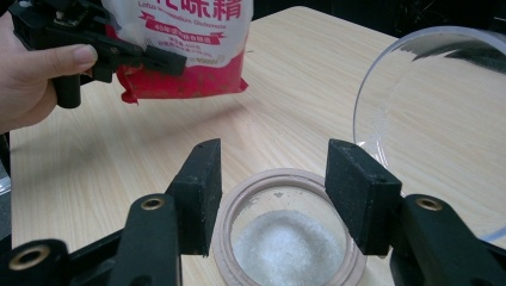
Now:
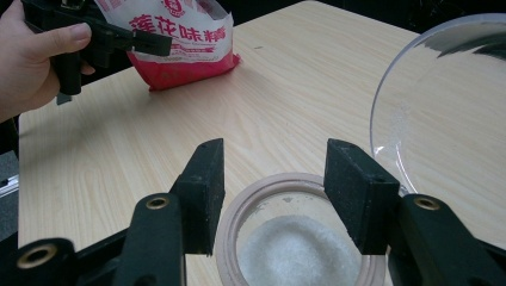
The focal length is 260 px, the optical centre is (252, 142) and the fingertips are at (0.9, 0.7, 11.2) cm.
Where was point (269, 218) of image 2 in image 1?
[260, 213]
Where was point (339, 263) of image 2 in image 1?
[327, 253]
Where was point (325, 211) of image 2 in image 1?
[314, 205]
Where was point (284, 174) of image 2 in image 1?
[274, 170]
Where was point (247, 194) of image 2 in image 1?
[239, 190]
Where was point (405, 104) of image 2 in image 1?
[384, 104]
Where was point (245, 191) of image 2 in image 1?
[237, 187]
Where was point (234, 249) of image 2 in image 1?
[229, 240]
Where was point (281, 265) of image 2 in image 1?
[272, 255]
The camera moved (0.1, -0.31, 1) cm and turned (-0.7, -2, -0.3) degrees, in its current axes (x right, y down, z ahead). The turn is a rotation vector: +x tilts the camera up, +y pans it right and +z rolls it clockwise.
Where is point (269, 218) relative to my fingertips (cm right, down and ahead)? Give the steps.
Same point in image 1: (260, 213)
Lens distortion: small
Corrected for the turn = (260, 213) rotated by (0.7, 2, 0.3) degrees = (269, 210)
Disparity in y = 210 − 218 = -8 px, too small to triangulate
Depth by eye ≈ 15.7 cm
Right of the camera = (x − centre x) × depth ÷ focal length = (269 − 252) × 15.7 ÷ 260 = 1.0 cm
Down from the camera = (y − centre y) × depth ÷ focal length = (218 − 142) × 15.7 ÷ 260 = 4.6 cm
Offset = (right, down, depth) − fingertips = (1.0, 4.6, 15.7) − (0.9, 0.7, 11.2) = (0.1, 3.9, 4.5) cm
If I closed now, would that point be between the fingertips? no
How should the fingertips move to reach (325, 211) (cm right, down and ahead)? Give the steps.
Same point in image 1: (314, 205)
Lens distortion: small
Corrected for the turn = (314, 205) rotated by (0.7, 2, 0.3) degrees = (323, 203)
Disparity in y = 203 − 211 = -8 px, too small to triangulate
Depth by eye ≈ 15.0 cm
Right of the camera = (x − centre x) × depth ÷ focal length = (325 − 252) × 15.0 ÷ 260 = 4.2 cm
Down from the camera = (y − centre y) × depth ÷ focal length = (211 − 142) × 15.0 ÷ 260 = 4.0 cm
Offset = (right, down, depth) − fingertips = (4.2, 4.0, 15.0) − (0.9, 0.7, 11.2) = (3.3, 3.3, 3.8) cm
If I closed now, would that point be between the fingertips? no
